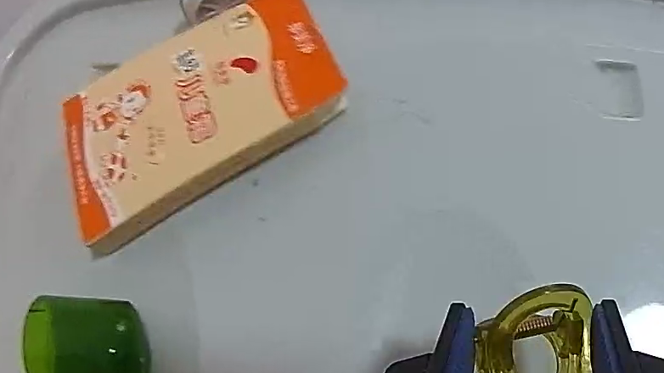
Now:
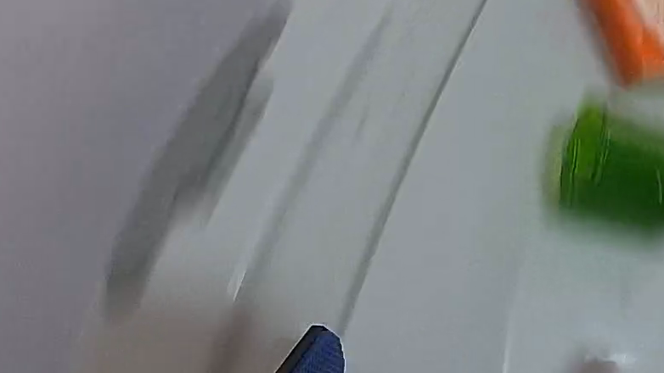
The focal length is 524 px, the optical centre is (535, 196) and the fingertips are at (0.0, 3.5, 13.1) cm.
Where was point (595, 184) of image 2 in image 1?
out of view
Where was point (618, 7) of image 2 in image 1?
[77, 166]
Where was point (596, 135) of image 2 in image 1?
[42, 329]
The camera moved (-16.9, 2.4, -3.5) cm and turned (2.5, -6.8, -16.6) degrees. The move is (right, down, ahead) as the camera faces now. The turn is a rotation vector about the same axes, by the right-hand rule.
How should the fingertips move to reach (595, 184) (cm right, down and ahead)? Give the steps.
In image 1: out of view, so can't triangulate
Depth ≈ 15.5 cm
Right of the camera = (x - centre x) · depth / focal length = (595 - 535) · 15.5 / 524 = 1.8 cm
Down from the camera = (y - centre y) · depth / focal length = (184 - 196) · 15.5 / 524 = -0.4 cm
From the fingertips = (right, down, depth) - fingertips = (1.8, -0.4, 15.5) - (0.0, 3.5, 13.1) = (1.8, -3.9, 2.4) cm
Between the fingers? no
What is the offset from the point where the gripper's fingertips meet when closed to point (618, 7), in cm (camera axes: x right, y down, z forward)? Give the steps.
In image 1: (77, 166)
Lens distortion: too large to triangulate
Depth ≈ 18.4 cm
Right of the camera ≈ 3.1 cm
Down from the camera ≈ -7.0 cm
From the fingertips = (right, down, depth) - fingertips = (3.1, -7.0, 18.4) - (0.0, 3.5, 13.1) = (3.1, -10.5, 5.3) cm
Between the fingers? no
